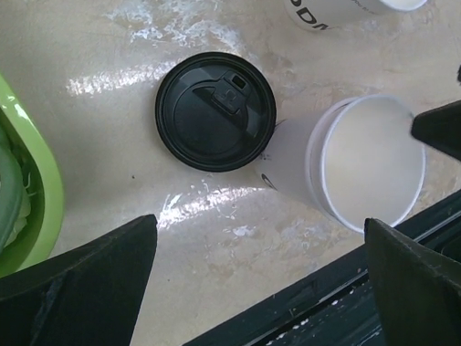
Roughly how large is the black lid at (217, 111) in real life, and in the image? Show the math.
Real span ≈ 9.4 cm
Edges: (155, 111), (276, 111)
Span in pixels = 276 - 155 = 121 px
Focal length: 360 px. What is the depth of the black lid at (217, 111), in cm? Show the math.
Depth = focal length · real span / span in pixels = 360 · 9.4 / 121 = 28.0 cm
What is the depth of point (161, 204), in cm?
28.6
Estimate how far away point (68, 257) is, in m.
0.096
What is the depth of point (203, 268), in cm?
30.6
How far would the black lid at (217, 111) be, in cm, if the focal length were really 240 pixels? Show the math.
Depth = focal length · real span / span in pixels = 240 · 9.4 / 121 = 18.6 cm
